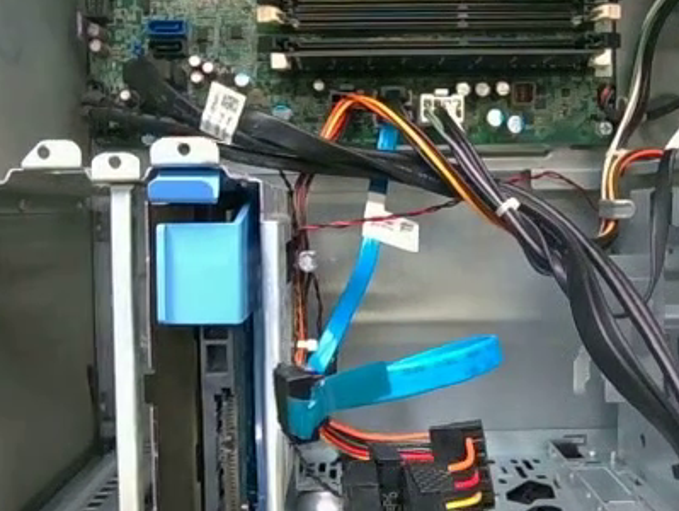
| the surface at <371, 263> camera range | 10.3in |
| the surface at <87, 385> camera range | 12.3in |
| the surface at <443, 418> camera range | 13.3in |
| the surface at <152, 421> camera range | 7.2in |
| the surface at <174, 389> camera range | 7.1in |
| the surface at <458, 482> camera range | 7.0in |
